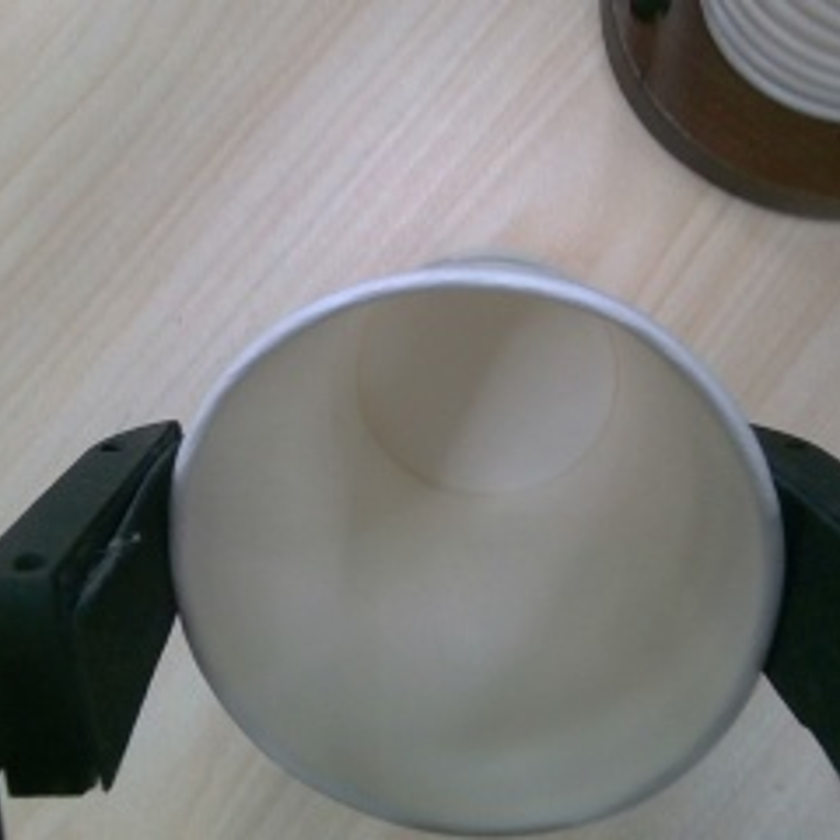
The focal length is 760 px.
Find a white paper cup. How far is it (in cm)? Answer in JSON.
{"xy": [477, 537], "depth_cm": 12.3}
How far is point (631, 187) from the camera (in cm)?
17.1
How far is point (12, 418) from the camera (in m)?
0.176
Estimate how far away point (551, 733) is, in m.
0.091
